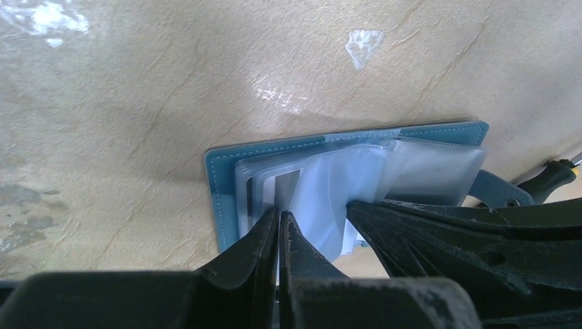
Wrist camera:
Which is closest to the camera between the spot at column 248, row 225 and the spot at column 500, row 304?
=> The spot at column 500, row 304.
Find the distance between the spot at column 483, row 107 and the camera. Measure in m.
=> ~0.172 m.
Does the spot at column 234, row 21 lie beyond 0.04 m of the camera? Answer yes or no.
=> Yes.
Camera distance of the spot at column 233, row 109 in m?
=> ~0.124 m.
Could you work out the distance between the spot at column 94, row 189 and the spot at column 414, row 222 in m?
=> ~0.154 m.
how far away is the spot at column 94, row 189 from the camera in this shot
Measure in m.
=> ~0.128 m.
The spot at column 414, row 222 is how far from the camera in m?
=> ~0.154 m.
